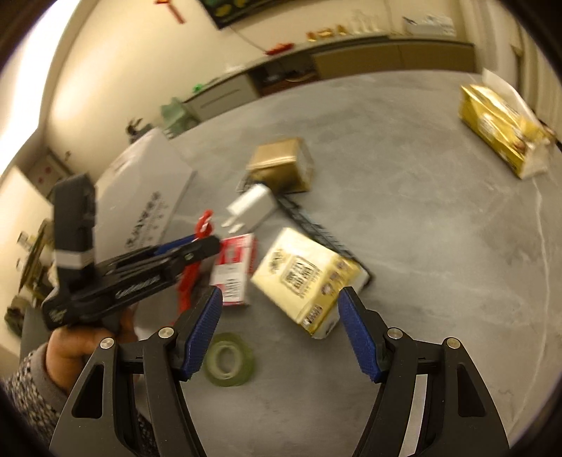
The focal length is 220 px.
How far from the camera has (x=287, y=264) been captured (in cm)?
15.4

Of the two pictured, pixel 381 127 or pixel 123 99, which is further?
pixel 123 99

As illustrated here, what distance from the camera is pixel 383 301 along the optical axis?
0.14 m

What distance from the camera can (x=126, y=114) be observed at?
6.241 ft

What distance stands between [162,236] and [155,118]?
96.01 inches

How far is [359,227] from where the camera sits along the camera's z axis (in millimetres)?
179

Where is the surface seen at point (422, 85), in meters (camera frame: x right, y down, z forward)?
(0.272, -0.277, 0.270)

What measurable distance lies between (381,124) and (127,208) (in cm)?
37.7

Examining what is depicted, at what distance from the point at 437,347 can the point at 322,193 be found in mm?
181

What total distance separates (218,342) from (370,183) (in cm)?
20.6

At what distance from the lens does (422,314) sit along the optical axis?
11.8cm

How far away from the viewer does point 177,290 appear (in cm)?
22.8

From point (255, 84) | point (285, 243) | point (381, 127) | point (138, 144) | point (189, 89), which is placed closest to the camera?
point (285, 243)

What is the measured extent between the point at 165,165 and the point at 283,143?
0.727 ft

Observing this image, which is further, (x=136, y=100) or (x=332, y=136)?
(x=136, y=100)

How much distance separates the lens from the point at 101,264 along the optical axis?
16.7 centimetres

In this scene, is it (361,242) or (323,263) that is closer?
(323,263)

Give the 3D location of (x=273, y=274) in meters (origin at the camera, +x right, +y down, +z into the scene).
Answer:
(-0.003, 0.031, 0.157)

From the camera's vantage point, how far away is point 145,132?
6.228 feet

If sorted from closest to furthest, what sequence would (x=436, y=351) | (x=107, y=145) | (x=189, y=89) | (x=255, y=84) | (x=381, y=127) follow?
(x=436, y=351) → (x=381, y=127) → (x=255, y=84) → (x=189, y=89) → (x=107, y=145)

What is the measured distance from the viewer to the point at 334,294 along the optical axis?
128mm

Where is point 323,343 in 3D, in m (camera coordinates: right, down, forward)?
(0.033, 0.079, 0.138)

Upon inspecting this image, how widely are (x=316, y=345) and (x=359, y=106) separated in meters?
0.34
